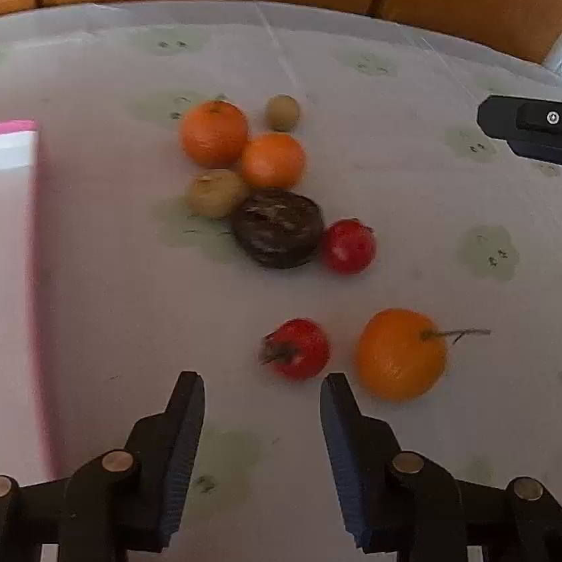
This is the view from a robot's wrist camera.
| the tomato located at (298, 347) span across | 1.0 in |
| the dark brown fruit located at (276, 224) span across | 1.7 in |
| depth at the dark brown fruit located at (276, 224) | 7.5 in |
| the tomato located at (298, 347) depth (from camera) | 6.4 in |
